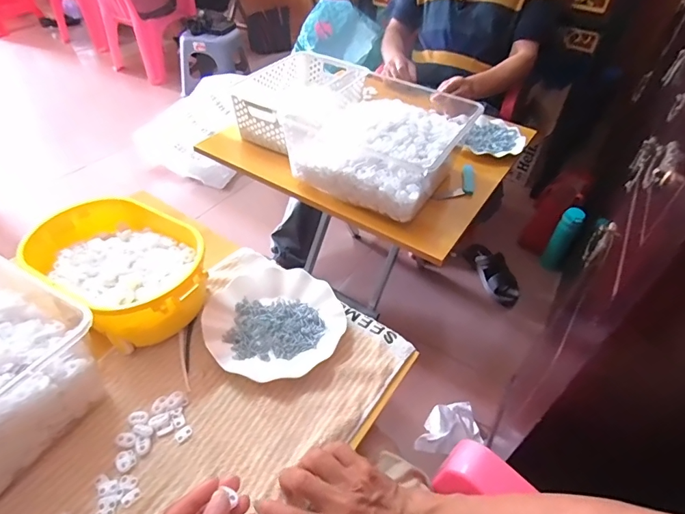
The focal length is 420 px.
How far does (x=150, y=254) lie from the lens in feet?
1.89

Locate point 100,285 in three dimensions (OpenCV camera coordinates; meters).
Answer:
(-0.309, 0.036, 0.544)

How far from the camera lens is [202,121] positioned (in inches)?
71.42

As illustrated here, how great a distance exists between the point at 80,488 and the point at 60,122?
2.33 meters

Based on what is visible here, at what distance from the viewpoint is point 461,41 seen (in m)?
1.32

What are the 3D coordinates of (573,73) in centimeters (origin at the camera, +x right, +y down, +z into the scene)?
(77.2, -61.4, 142.0)

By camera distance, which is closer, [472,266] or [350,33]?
[472,266]

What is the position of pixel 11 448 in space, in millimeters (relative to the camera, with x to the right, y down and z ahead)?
(-315, 182, 404)

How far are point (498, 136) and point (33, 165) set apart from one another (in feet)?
6.60

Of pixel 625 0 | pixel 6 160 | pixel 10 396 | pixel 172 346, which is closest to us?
pixel 10 396

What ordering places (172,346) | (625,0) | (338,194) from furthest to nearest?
(625,0) > (338,194) > (172,346)

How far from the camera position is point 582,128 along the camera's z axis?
1.51 meters

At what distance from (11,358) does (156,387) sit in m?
0.15

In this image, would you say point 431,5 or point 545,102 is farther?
point 545,102

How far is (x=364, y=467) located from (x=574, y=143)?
151.6 centimetres

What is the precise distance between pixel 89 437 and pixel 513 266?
125.2cm

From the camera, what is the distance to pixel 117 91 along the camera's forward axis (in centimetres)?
222.6

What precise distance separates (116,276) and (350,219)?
0.40 meters

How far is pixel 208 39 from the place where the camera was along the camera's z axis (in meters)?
2.01

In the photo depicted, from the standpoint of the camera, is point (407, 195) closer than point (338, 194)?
Yes

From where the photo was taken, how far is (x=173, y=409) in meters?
0.49

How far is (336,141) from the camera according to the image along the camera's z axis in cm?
79.1

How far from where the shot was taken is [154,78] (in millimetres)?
2301
